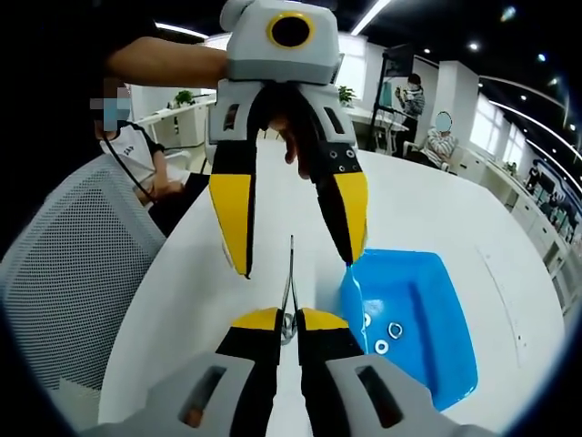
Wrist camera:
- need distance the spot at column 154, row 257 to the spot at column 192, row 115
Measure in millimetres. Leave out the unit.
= 3283
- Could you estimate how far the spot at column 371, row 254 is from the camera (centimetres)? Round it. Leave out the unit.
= 18
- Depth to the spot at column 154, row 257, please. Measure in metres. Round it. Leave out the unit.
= 0.23
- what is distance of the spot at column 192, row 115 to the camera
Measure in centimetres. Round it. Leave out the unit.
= 252
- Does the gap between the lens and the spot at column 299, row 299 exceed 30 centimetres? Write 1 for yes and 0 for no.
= 0
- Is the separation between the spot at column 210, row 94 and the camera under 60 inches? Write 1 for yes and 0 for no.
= 0
